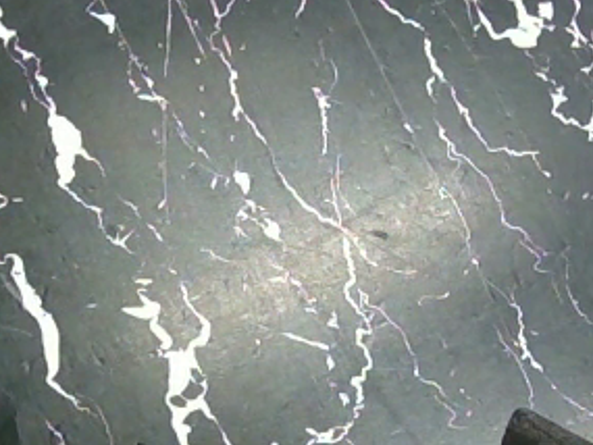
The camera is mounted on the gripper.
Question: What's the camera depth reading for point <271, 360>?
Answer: 30.3 cm

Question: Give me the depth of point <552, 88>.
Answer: 34.4 cm

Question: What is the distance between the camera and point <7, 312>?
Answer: 29.5 cm

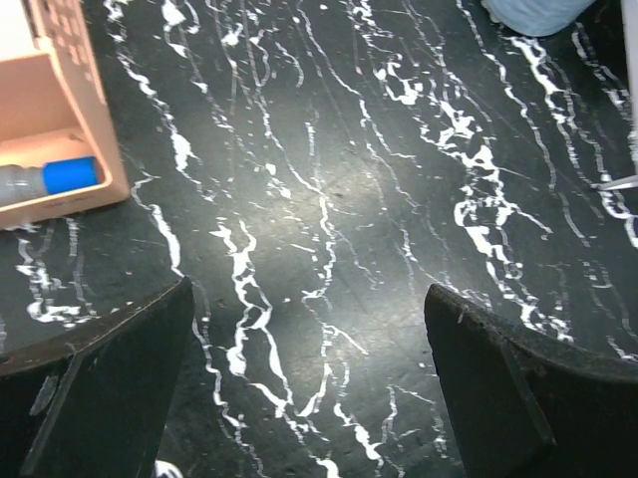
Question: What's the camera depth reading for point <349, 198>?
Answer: 31.1 cm

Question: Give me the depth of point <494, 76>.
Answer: 34.4 cm

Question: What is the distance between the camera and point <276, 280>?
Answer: 29.6 cm

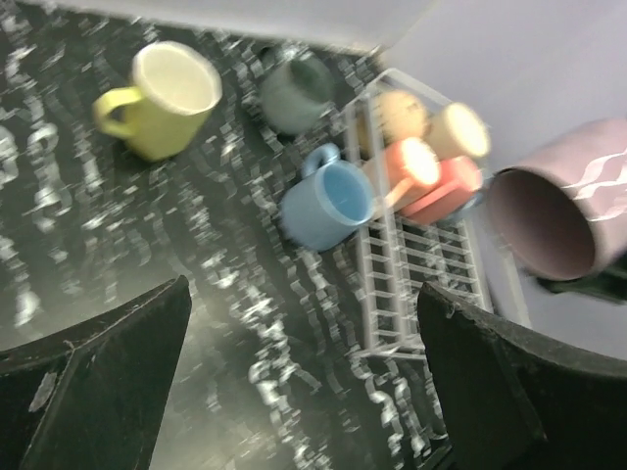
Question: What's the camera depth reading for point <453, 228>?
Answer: 74.9 cm

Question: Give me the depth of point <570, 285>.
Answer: 28.9 cm

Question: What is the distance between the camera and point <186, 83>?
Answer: 40.3 cm

